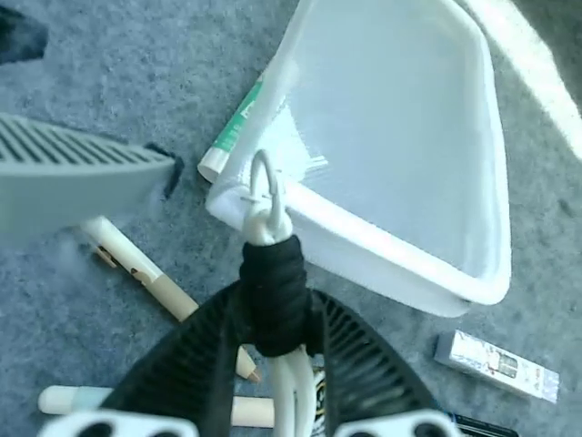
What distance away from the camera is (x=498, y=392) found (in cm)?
21.6

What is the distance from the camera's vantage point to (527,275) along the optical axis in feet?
0.788

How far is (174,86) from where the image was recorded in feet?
0.760

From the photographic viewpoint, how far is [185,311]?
19.2 cm

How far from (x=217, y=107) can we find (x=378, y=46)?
0.106 meters

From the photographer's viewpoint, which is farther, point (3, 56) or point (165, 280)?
point (165, 280)

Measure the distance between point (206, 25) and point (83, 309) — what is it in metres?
0.173

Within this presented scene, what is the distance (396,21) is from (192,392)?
0.840ft

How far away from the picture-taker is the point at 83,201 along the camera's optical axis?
0.092 metres

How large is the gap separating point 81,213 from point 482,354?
191 millimetres

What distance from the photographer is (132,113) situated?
223 millimetres

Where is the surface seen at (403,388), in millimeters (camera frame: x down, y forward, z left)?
(35, 85, -21)

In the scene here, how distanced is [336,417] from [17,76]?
238 millimetres

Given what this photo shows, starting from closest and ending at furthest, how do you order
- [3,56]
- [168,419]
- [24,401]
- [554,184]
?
[168,419], [3,56], [24,401], [554,184]

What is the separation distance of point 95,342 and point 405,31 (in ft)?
0.818

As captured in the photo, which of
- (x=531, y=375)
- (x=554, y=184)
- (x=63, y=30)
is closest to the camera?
(x=531, y=375)

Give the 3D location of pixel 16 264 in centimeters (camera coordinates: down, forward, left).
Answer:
(2.1, 19.1, 13.2)

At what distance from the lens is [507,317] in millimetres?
230

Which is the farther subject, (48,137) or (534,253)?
(534,253)

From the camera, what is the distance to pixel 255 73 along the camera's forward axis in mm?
244

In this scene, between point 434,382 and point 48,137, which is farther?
point 434,382

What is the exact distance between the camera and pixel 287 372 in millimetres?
118

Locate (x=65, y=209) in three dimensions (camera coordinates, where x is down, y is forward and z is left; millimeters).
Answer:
(-2, 89, 51)
